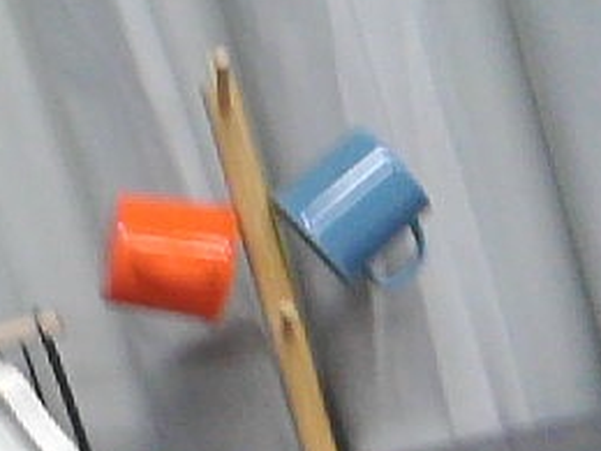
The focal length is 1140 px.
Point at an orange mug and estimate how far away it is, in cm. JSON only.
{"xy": [172, 246], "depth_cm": 67.4}
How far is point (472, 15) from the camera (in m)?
0.752
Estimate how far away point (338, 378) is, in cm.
80.7
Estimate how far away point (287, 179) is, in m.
0.777
